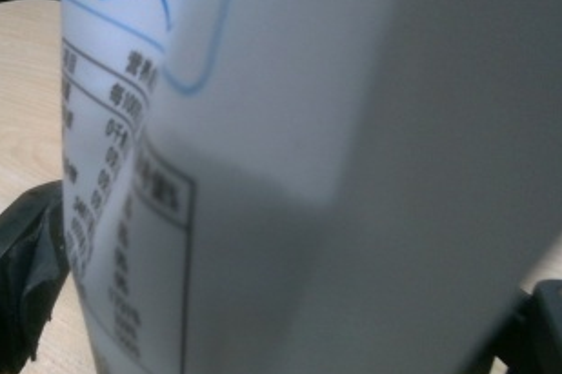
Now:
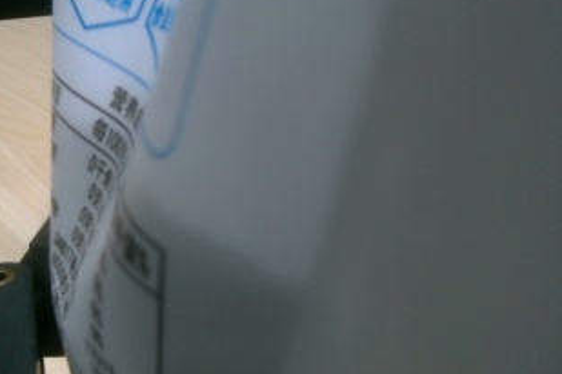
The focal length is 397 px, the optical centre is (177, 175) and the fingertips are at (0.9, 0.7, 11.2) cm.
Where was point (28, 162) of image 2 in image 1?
out of view
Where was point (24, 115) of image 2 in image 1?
out of view
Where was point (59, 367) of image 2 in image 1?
[58, 338]
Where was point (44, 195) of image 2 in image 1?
[4, 175]
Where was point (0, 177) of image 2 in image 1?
out of view
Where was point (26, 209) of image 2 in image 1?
out of view
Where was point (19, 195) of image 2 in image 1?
out of view
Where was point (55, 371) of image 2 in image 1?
[51, 345]
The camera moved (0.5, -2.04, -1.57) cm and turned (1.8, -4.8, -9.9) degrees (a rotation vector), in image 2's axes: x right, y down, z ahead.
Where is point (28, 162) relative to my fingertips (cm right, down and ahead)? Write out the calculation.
Match in image 1: out of view, so can't triangulate
Depth by eye ≈ 27.6 cm
Right of the camera = (x - centre x) × depth / focal length = (28 - 177) × 27.6 / 397 = -10.4 cm
Down from the camera = (y - centre y) × depth / focal length = (162 - 175) × 27.6 / 397 = -0.9 cm
Offset = (right, down, depth) - fingertips = (-10.4, -0.9, 27.6) - (0.9, 0.7, 11.2) = (-11.3, -1.6, 16.4) cm
Between the fingers? no
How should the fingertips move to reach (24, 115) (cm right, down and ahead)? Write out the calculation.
Match in image 1: out of view, so can't triangulate
Depth by eye ≈ 33.3 cm
Right of the camera = (x - centre x) × depth / focal length = (24 - 177) × 33.3 / 397 = -12.8 cm
Down from the camera = (y - centre y) × depth / focal length = (115 - 175) × 33.3 / 397 = -5.0 cm
Offset = (right, down, depth) - fingertips = (-12.8, -5.0, 33.3) - (0.9, 0.7, 11.2) = (-13.7, -5.7, 22.1) cm
Between the fingers? no
